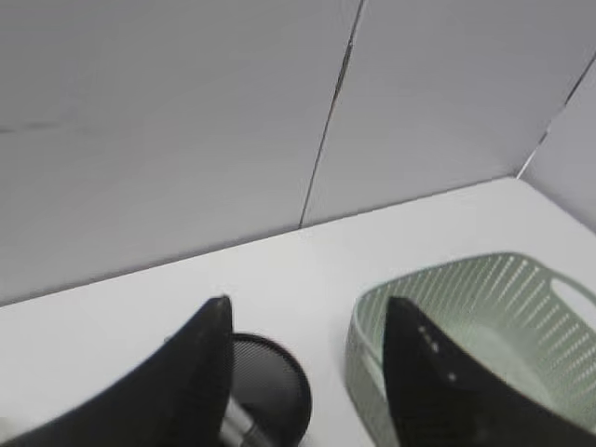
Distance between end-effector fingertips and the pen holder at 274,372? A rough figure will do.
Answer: The fingertips are 170 millimeters from the pen holder at 274,372.
